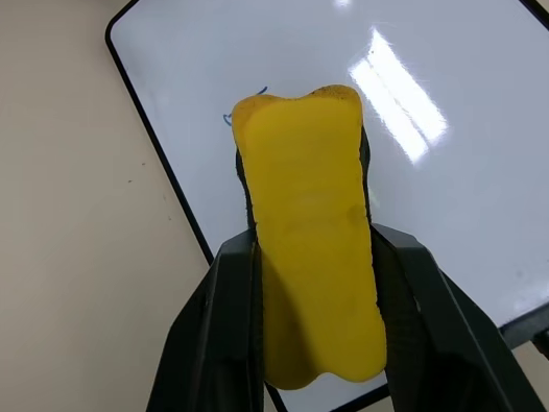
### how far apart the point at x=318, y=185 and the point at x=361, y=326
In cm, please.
3.1 cm.

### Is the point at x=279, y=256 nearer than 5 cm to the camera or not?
No.

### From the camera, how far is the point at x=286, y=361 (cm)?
8.5 cm.

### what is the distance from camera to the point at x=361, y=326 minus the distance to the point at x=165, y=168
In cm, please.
-17.0 cm.

